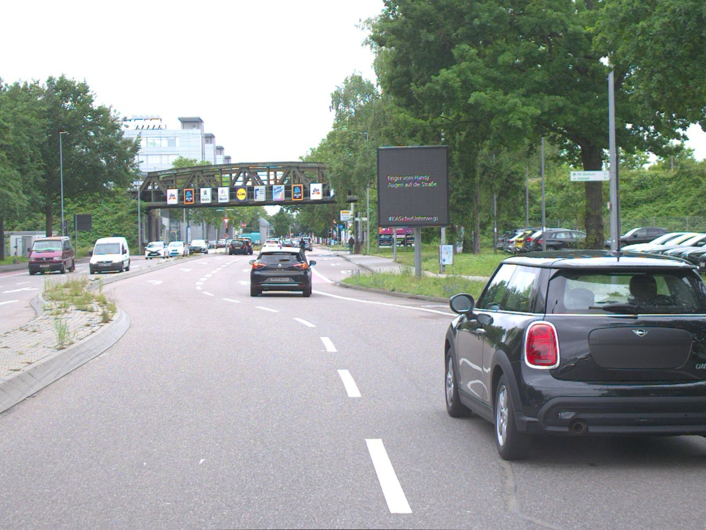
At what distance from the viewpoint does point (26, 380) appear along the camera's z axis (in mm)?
14189

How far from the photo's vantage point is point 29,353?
56.5ft

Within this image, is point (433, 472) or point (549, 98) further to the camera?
point (549, 98)

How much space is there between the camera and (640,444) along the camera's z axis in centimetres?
929

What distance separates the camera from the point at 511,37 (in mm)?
49221

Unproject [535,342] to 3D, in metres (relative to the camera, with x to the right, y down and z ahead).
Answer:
(1.15, 0.48, 9.57)

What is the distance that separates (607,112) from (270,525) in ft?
120

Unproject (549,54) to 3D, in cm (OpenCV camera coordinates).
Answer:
(561, -597, 4332)

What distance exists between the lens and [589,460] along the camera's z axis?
1007cm

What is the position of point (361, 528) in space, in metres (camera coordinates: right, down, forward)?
(0.04, 1.36, 7.85)

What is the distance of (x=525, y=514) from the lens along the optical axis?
345 inches

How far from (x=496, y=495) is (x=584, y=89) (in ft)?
123

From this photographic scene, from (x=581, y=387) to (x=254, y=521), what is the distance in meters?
2.37

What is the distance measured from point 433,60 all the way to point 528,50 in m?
3.04

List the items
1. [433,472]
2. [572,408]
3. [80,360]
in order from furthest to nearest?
[80,360], [433,472], [572,408]

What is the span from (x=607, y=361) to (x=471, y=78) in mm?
33883

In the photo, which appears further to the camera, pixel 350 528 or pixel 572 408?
pixel 572 408

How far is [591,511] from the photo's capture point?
855 cm

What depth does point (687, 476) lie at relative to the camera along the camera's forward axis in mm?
9835

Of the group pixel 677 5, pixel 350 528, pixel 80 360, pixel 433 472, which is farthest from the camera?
pixel 677 5

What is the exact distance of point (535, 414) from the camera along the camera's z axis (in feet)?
31.9

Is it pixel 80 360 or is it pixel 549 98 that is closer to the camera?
pixel 80 360

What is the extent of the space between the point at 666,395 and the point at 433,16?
119 feet
